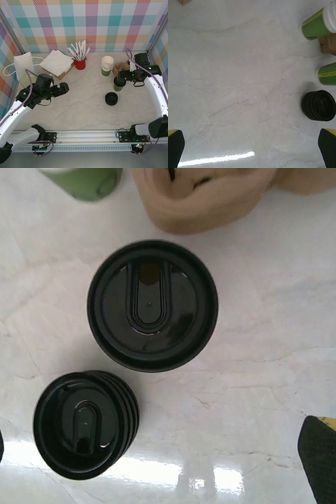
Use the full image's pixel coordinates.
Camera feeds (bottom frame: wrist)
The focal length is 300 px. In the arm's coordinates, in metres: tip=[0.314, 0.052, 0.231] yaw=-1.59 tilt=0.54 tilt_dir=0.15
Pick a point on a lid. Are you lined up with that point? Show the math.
Lid: at (152, 306)
Where the gripper would land: (170, 369)
Gap right in the image ≈ -0.007 m
Gap up in the image ≈ 0.051 m
Image right, in the arm's axes = (cos(yaw), sin(yaw)) = (cos(-1.59), sin(-1.59)) = (-0.019, -1.000)
Image up, in the arm's axes = (-sin(yaw), cos(yaw)) = (1.000, -0.019)
Move = gap right × image right + gap up × image up = -0.007 × (-0.019, -1.000) + 0.051 × (1.000, -0.019) = (0.051, 0.006) m
Target = tip + move = (0.314, 0.052) + (0.051, 0.006) = (0.365, 0.058) m
Distance to move = √(0.051² + 0.006²) = 0.051 m
Lined up (within 0.02 m)? 0.051 ≥ 0.02, so no
